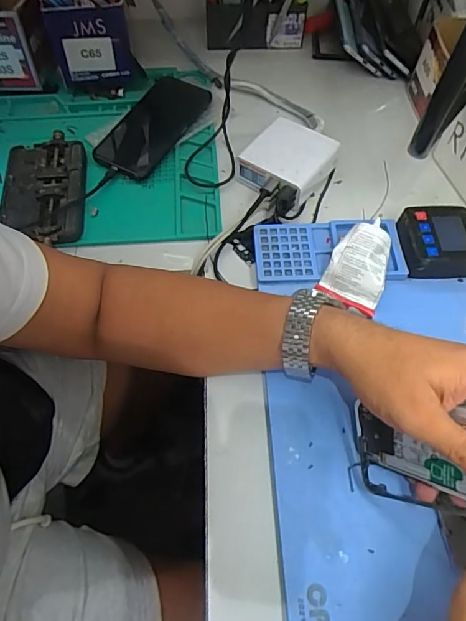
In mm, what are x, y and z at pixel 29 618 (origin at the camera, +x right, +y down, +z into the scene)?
(-205, 310, 451)

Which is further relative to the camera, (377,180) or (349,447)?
(377,180)

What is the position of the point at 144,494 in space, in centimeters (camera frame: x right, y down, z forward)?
(-21.3, 43.9, 107.4)

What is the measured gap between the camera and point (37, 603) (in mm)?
462

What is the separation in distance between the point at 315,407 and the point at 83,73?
0.514 metres

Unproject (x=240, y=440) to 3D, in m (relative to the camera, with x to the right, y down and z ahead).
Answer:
(0.006, 0.111, 0.385)

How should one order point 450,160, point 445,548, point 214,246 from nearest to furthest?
1. point 445,548
2. point 214,246
3. point 450,160

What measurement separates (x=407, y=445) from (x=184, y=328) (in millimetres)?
194

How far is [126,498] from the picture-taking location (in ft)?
3.516

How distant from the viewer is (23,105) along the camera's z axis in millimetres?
595

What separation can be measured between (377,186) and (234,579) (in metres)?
0.434

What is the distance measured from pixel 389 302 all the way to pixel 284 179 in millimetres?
169

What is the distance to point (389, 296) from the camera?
45.1 cm

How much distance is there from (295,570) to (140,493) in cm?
82.5

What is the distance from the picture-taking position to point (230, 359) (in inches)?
14.62

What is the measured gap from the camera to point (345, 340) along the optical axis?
31.8 centimetres

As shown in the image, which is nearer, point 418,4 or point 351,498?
point 351,498

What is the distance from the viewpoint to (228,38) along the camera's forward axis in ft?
2.209

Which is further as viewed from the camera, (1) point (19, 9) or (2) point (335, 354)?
(1) point (19, 9)

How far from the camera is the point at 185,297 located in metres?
0.383

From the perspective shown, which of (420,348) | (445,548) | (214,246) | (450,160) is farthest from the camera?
(450,160)

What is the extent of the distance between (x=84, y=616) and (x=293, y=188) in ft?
1.656

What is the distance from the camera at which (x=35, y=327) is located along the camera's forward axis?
372mm
